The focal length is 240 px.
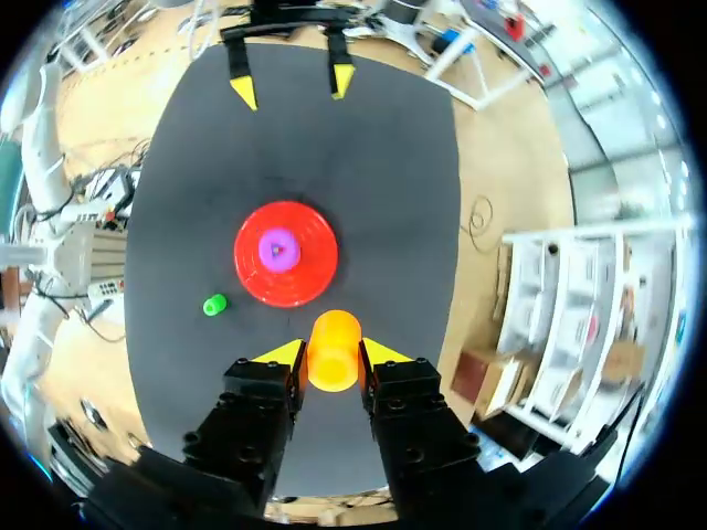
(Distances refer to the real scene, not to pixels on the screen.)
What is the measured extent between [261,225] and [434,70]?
64.36 inches

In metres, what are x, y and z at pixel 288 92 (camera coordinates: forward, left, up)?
(0.378, 0.105, 0.337)

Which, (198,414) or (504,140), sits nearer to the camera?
(198,414)

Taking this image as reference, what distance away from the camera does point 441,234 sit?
442 millimetres

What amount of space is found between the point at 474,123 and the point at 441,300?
1682 mm

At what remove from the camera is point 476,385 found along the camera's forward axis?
115.6 centimetres

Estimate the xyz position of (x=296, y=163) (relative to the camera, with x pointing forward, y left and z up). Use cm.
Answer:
(38.7, 7.8, 16.7)

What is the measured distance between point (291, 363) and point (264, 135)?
410mm

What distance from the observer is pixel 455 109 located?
1.336m

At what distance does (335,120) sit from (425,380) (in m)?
0.452

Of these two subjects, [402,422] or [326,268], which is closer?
[402,422]

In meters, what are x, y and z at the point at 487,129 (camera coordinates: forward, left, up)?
(1.395, -1.181, 1.035)

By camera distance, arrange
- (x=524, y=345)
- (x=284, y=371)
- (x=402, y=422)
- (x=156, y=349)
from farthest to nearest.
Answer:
(x=524, y=345) → (x=156, y=349) → (x=284, y=371) → (x=402, y=422)

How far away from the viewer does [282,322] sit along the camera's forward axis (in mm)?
385

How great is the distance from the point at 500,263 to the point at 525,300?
1.113 ft

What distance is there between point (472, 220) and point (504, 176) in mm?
578

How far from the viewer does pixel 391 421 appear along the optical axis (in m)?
0.062

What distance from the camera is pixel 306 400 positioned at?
0.394 m

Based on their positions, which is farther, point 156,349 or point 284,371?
point 156,349

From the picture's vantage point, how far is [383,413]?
0.217 ft

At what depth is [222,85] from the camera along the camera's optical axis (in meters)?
0.348

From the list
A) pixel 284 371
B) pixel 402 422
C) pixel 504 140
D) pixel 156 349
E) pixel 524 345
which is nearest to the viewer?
pixel 402 422

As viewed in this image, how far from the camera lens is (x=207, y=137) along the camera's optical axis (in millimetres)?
350
